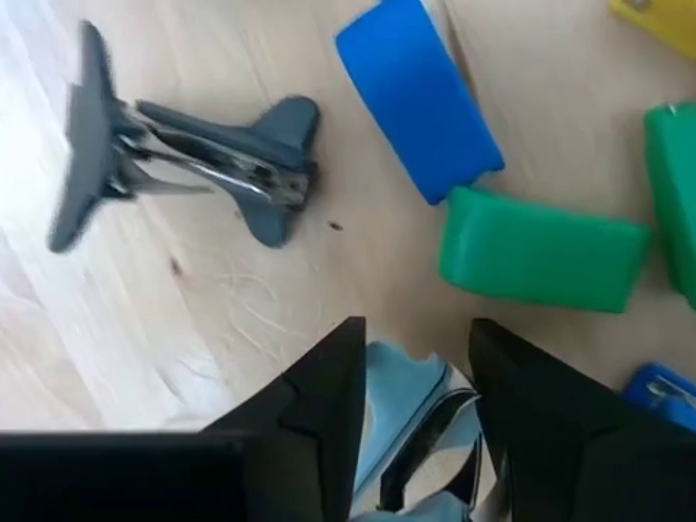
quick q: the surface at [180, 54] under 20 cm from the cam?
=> yes
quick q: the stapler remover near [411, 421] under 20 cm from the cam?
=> yes
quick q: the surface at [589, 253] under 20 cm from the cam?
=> yes
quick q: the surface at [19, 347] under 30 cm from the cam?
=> yes
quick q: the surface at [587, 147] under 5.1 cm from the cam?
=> no
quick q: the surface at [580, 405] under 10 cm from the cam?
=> yes
